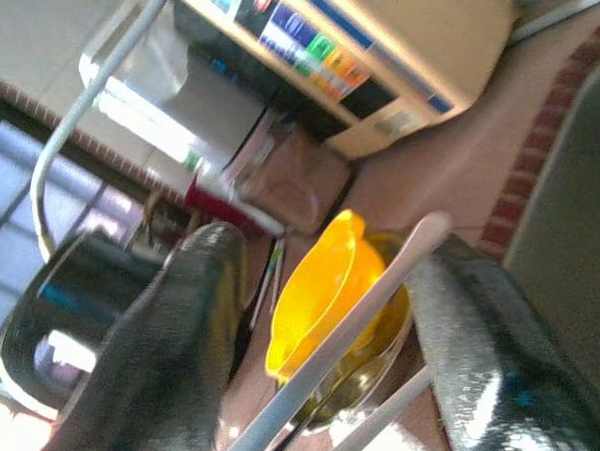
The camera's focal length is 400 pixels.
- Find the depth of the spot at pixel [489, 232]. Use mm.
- about 270 millimeters
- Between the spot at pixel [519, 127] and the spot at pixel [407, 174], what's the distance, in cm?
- about 12.6 centimeters
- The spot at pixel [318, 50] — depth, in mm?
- about 354 millimeters
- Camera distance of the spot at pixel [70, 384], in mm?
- about 492 millimeters
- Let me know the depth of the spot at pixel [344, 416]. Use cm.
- about 23.1 centimeters
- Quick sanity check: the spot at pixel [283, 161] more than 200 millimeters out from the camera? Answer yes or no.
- yes
